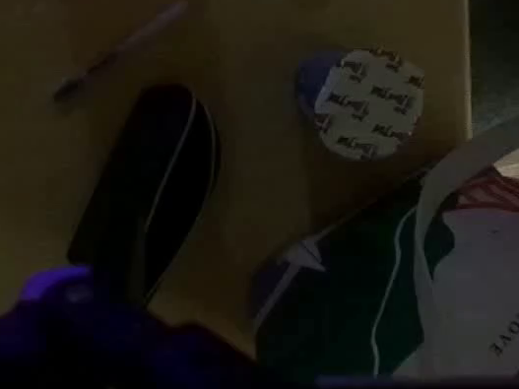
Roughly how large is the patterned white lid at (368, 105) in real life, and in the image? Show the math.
Actual size ≈ 9.4 cm
Endpoints: (345, 156), (393, 53)
Apparent size = sqrt((393 - 345)^2 + (156 - 53)^2) = 114 px
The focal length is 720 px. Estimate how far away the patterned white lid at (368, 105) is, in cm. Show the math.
Depth = focal length * actual size / apparent size = 720 * 9.4 / 114 = 59.4 cm
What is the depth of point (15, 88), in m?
0.615
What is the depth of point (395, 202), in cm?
67.5
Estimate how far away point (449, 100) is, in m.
0.709
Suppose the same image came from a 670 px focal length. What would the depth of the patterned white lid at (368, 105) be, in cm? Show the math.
Depth = focal length * actual size / apparent size = 670 * 9.4 / 114 = 55.2 cm
